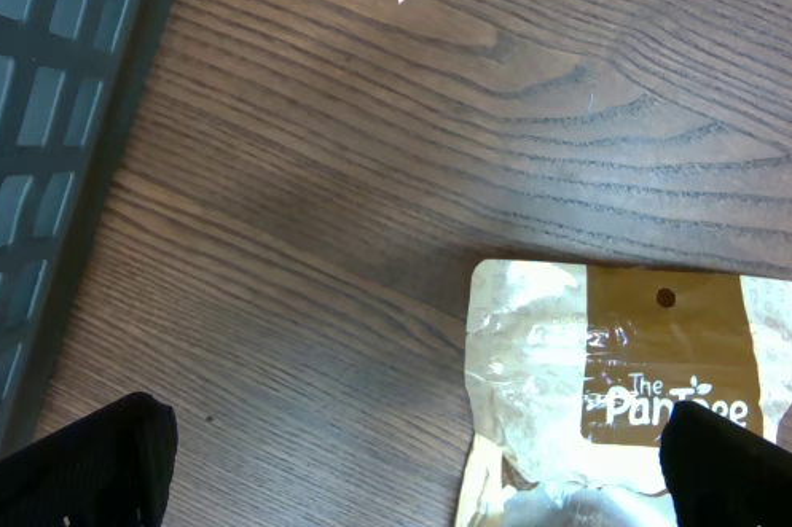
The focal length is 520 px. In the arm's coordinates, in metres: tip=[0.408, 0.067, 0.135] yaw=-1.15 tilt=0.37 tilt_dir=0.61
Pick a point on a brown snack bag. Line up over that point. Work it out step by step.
Brown snack bag: at (603, 343)
Going straight down, the gripper lands at: (431, 286)
Gap right in the image ≈ 0.064 m
Gap up in the image ≈ -0.011 m
Image right, in the arm's axes = (cos(yaw), sin(yaw)) = (cos(-1.15), sin(-1.15)) = (0.408, -0.913)
Image up, in the arm's axes = (-sin(yaw), cos(yaw)) = (0.913, 0.408)
Move = gap right × image right + gap up × image up = 0.064 × (0.408, -0.913) + (-0.011) × (0.913, 0.408) = (0.016, -0.063) m
New position = tip + move = (0.408, 0.067) + (0.016, -0.063) = (0.424, 0.004) m
Length of the move = √(0.016² + (-0.063)²) = 0.065 m
Already lined up (within 0.02 m)? 0.065 ≥ 0.02, so no
